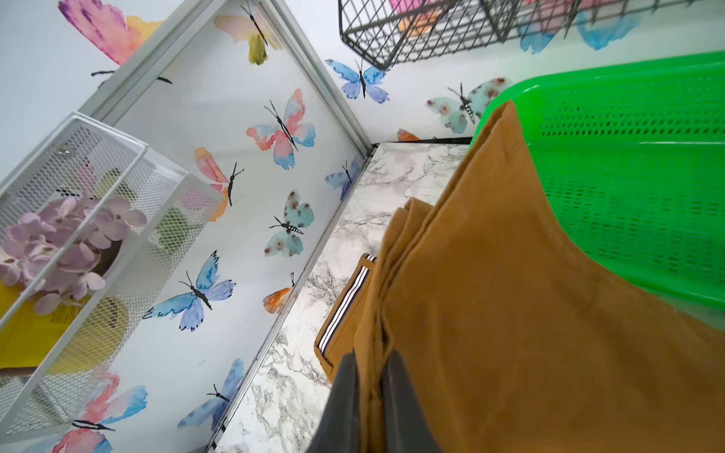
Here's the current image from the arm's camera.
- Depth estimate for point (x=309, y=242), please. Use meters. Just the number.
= 0.635
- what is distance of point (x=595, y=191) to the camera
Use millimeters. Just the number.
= 348
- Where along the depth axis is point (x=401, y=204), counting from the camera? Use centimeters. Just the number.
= 51.3
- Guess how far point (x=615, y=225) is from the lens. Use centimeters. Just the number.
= 31.9
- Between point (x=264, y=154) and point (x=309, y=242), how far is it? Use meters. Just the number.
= 0.222
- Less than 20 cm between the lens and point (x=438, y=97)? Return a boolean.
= False
